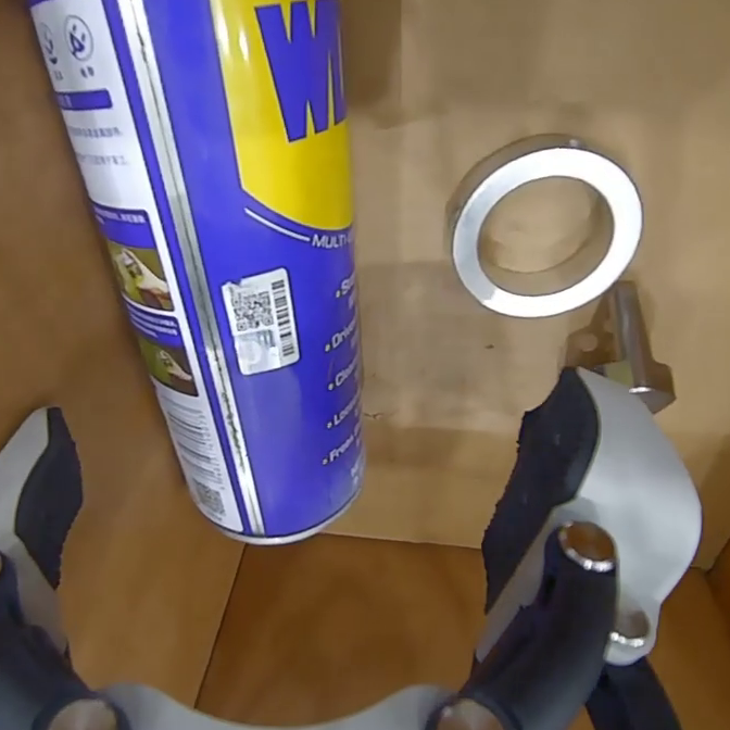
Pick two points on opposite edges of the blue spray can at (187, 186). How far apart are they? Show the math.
True size: about 5.9 cm
Edges: (86, 193), (352, 177)
Size in the image = sqrt((352 - 86)^2 + (193 - 177)^2) = 266 px
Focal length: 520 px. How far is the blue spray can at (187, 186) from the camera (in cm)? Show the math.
Distance = focal length * true size / size in the image = 520 * 5.9 / 266 = 11.5 cm
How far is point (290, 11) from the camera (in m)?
0.090
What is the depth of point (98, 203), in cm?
11.6
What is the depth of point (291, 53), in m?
0.093
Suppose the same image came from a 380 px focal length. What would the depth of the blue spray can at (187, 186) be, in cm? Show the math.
Distance = focal length * true size / size in the image = 380 * 5.9 / 266 = 8.4 cm
